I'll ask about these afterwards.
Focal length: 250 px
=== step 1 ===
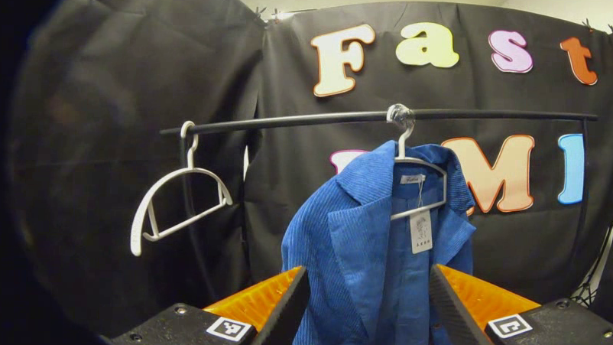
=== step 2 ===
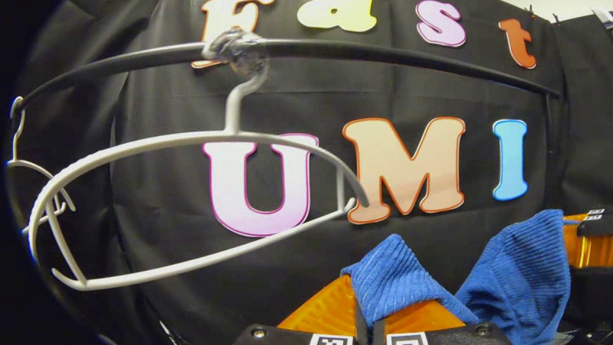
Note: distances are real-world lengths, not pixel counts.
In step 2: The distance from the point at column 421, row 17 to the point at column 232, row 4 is 0.639 metres.
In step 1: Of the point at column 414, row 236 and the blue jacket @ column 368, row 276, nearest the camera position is the blue jacket @ column 368, row 276.
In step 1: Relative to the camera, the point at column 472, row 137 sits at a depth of 0.650 metres.
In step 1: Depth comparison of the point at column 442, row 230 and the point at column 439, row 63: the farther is the point at column 439, row 63.
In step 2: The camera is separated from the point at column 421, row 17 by 0.583 metres.
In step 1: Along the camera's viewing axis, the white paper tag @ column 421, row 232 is 0.373 metres out.
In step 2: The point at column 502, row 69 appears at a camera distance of 0.529 metres.
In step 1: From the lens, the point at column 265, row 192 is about 0.933 metres away.
